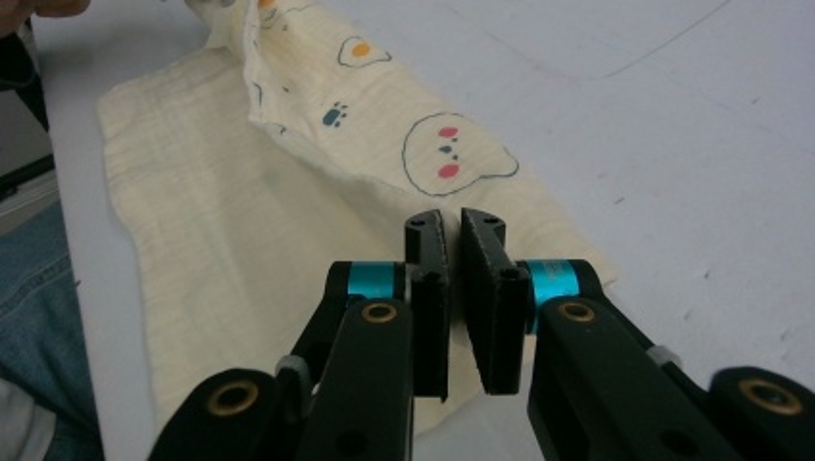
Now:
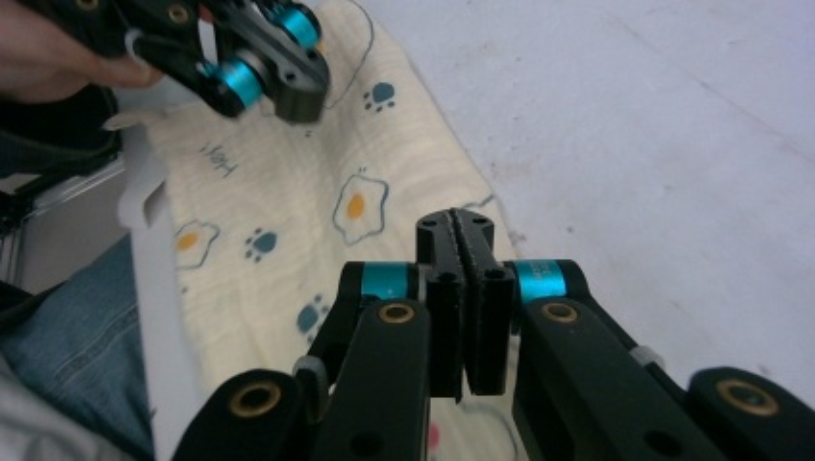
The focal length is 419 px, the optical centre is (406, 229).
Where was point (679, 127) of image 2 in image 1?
[480, 64]
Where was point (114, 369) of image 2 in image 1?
[27, 323]
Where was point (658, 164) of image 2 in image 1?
[465, 85]
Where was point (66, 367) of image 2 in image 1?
out of view
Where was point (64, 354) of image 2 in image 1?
out of view
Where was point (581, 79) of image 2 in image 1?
[421, 41]
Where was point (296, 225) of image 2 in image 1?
[209, 145]
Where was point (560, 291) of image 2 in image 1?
on the gripper
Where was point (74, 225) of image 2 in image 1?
out of view
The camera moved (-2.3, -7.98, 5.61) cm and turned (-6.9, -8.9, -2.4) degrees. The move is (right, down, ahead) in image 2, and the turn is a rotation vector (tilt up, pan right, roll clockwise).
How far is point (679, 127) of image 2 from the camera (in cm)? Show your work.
In image 1: (480, 64)
Lens distortion: small
Corrected for the turn = (480, 64) rotated by (6.9, 8.9, 2.4) degrees = (565, -1)
Disparity in y = -1 - 127 = -128 px
Pixels from centre = -1 - 229 = -230 px
Depth = (focal length * move down - pixels from centre * move ahead) / disparity = (419 * (-7.98) - (-230) * 5.61) / (-128) = (-3343.62 - (-1290.3)) / (-128) = -2053.32 / (-128) = 16.0 cm
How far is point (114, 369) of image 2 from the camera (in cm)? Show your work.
In image 1: (27, 323)
Lens distortion: small
Corrected for the turn = (27, 323) rotated by (6.9, 8.9, 2.4) degrees = (134, 251)
Disparity in y = 251 - 369 = -118 px
Pixels from centre = 251 - 229 = 22 px
Depth = (focal length * move down - pixels from centre * move ahead) / disparity = (419 * (-7.98) - 22 * 5.61) / (-118) = (-3343.62 - 123.42) / (-118) = -3467.04 / (-118) = 29.4 cm
